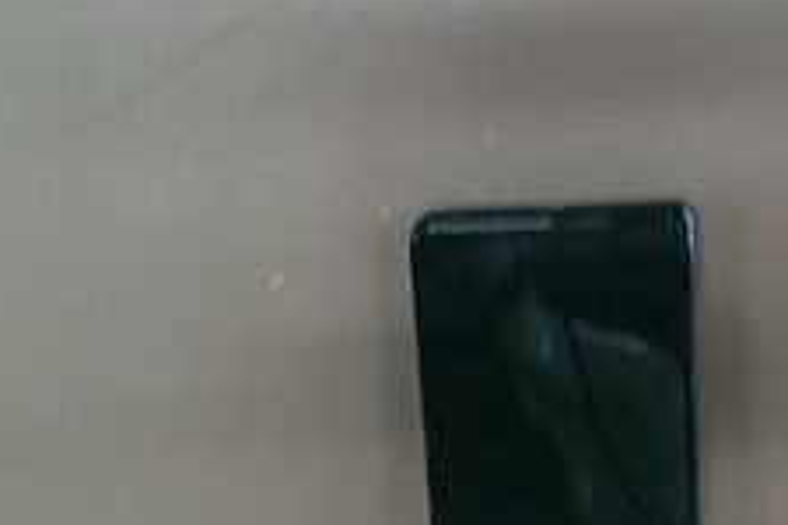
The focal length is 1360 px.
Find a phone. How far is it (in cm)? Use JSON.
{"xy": [548, 309], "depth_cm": 33.9}
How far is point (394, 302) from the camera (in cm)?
35.5
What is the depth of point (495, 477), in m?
0.351
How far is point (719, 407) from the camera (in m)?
0.362
